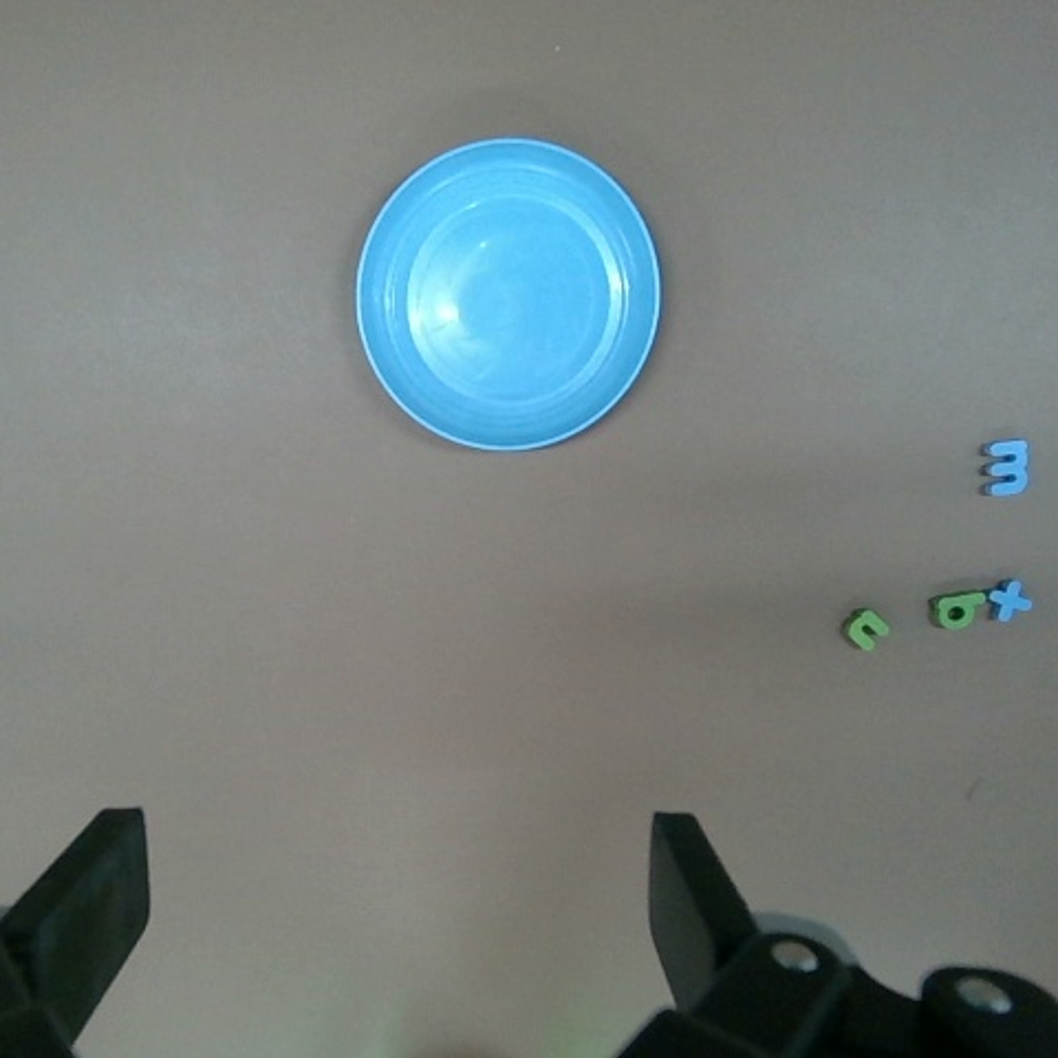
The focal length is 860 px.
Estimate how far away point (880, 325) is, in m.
0.57
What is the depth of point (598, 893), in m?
0.66
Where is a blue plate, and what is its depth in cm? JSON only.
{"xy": [512, 274], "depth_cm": 57.5}
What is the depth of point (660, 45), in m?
0.55
